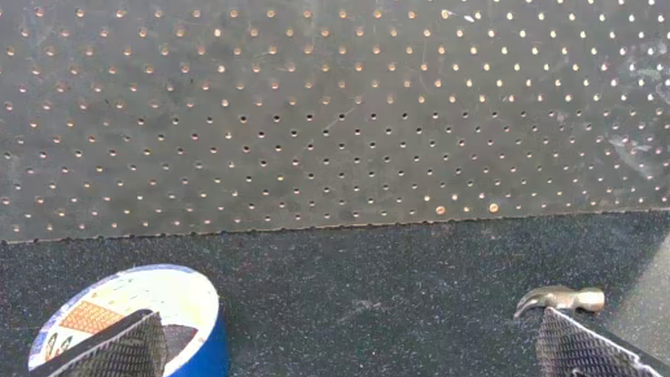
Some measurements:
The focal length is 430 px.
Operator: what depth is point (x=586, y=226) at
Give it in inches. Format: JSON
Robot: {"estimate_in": 15.2}
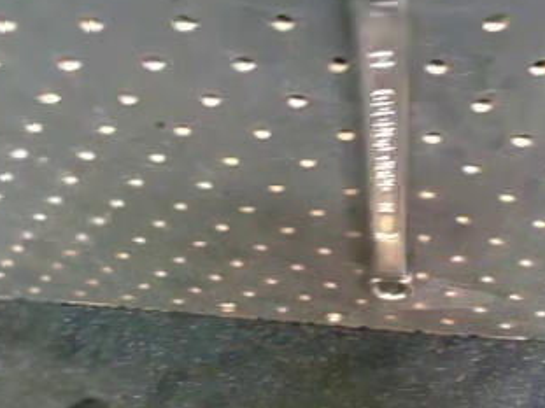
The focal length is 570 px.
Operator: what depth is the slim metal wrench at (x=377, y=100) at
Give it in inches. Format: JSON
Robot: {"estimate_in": 6.2}
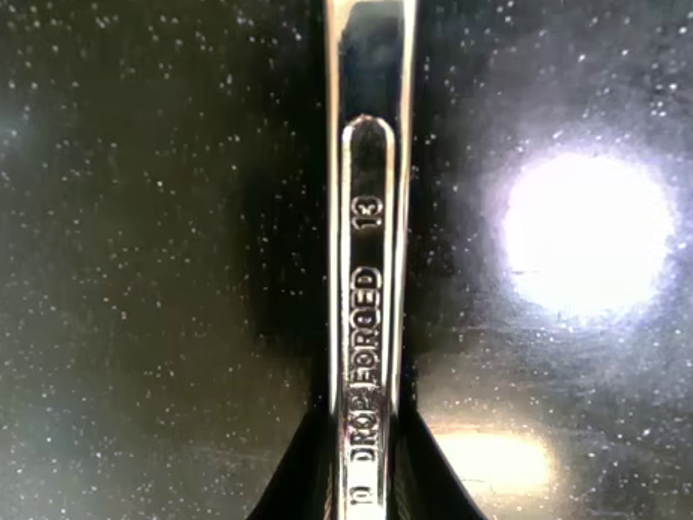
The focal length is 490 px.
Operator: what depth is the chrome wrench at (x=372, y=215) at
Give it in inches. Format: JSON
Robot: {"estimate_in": 3.0}
